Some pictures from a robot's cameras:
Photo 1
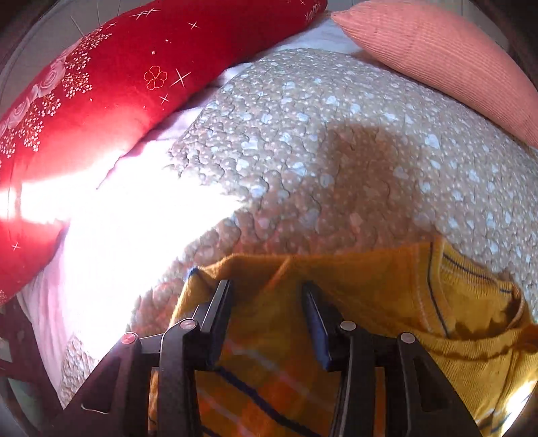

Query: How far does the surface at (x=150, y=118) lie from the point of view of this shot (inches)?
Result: It's roughly 8.9 in from the lens.
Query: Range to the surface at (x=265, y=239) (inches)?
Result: I'd estimate 5.4 in.
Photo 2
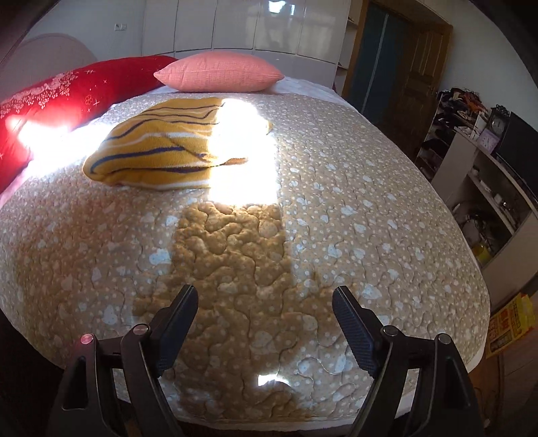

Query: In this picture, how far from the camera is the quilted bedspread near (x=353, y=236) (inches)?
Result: It's 8.0 in away.
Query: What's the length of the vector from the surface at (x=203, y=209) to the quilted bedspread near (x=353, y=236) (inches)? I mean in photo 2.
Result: roughly 6.1 in
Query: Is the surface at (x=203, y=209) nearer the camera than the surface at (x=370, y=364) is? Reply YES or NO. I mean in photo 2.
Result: NO
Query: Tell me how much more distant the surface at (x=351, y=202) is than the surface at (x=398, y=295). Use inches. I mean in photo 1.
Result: Estimated 1.5 in.
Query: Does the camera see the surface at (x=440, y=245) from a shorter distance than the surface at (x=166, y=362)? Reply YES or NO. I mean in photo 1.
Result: NO
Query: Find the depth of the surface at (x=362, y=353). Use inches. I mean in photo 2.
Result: Looks like 2.8 in.
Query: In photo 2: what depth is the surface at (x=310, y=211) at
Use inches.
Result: The surface at (x=310, y=211) sits about 8.5 in away.
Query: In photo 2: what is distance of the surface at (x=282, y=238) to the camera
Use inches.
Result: Roughly 7.3 in.
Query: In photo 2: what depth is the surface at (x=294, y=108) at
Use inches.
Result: The depth is 20.3 in.
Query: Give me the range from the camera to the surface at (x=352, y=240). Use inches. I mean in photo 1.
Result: It's roughly 5.0 in from the lens.
